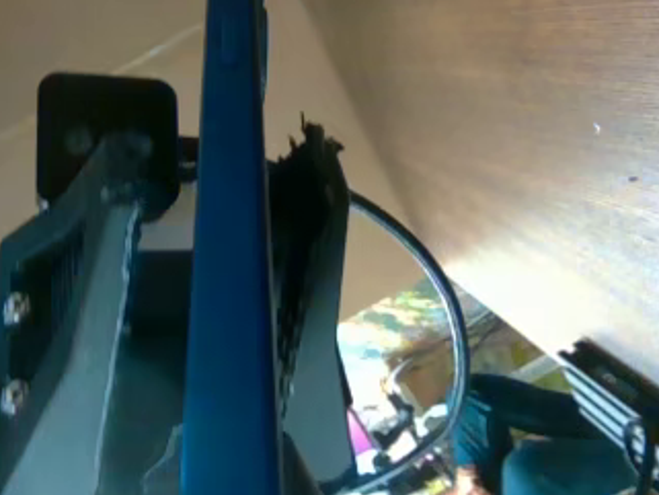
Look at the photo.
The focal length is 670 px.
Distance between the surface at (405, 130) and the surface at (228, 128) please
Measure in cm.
57.7 centimetres
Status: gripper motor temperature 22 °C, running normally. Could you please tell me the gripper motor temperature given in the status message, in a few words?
It is 22 °C.
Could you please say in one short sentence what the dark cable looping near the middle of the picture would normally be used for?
A cable is normally used to carry power or data.
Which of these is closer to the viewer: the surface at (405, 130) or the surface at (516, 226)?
The surface at (516, 226)
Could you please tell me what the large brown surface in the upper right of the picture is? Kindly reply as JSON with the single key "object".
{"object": "wooden surface"}
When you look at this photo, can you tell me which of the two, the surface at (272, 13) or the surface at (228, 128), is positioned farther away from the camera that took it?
The surface at (272, 13)
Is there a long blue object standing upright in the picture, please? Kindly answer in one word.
Yes
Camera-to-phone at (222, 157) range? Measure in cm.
8.4 centimetres
